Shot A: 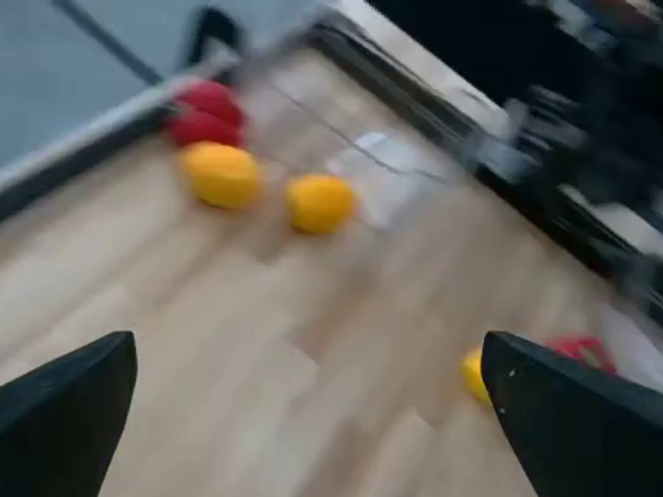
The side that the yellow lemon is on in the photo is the left.
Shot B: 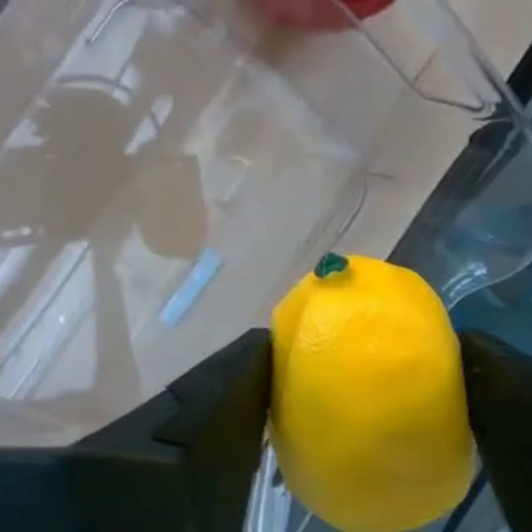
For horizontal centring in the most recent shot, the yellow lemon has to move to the left.
